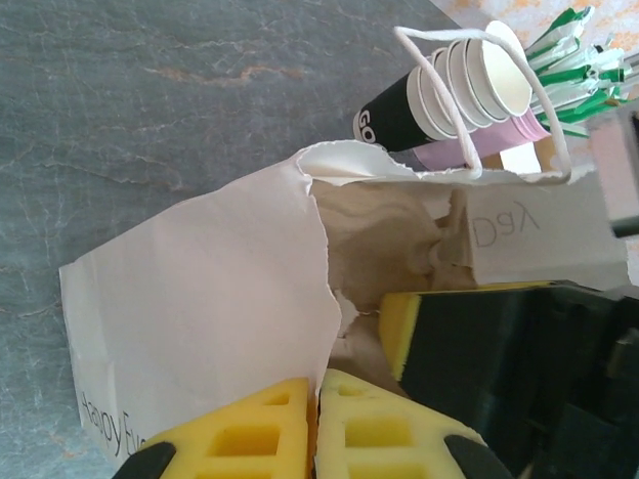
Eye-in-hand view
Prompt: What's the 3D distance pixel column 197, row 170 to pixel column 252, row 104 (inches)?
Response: 3.8

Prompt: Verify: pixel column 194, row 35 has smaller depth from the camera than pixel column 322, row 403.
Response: No

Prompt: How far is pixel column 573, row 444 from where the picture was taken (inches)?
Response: 3.9

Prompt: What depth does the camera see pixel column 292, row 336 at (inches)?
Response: 3.7

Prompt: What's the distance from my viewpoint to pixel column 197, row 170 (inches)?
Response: 14.0

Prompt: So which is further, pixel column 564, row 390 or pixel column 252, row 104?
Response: pixel column 252, row 104

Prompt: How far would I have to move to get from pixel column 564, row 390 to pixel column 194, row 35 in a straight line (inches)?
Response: 15.5

